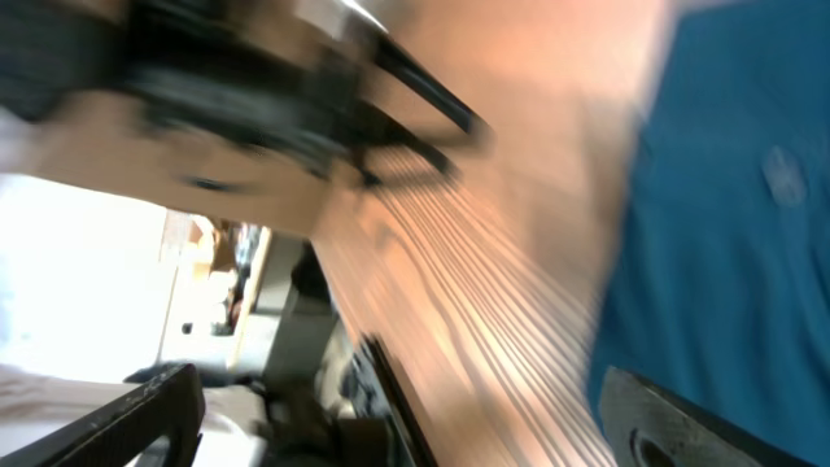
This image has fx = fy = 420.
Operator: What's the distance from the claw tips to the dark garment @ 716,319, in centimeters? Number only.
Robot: 20.7
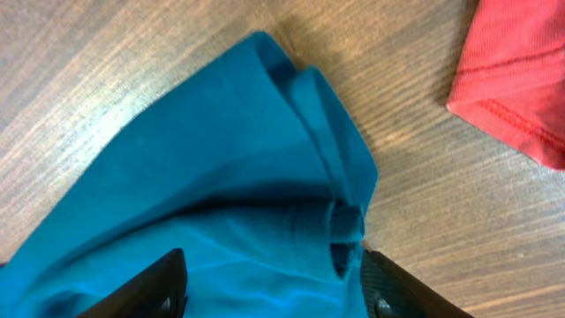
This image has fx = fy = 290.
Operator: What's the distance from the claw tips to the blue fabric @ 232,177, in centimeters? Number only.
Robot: 9.1
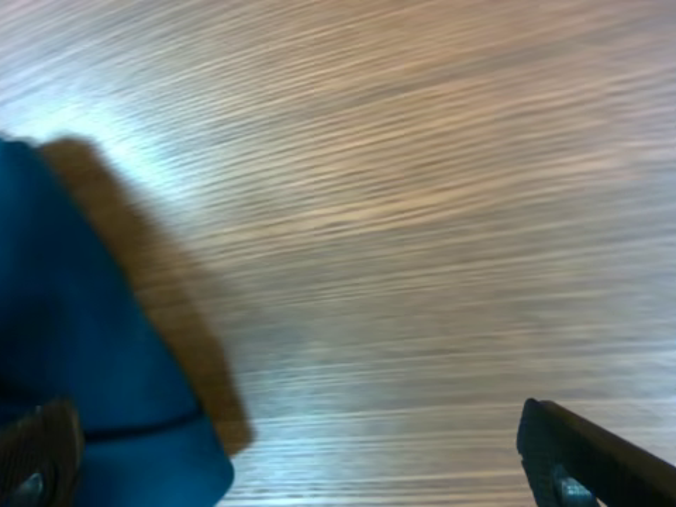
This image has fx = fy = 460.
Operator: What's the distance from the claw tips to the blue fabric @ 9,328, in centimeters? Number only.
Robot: 18.0
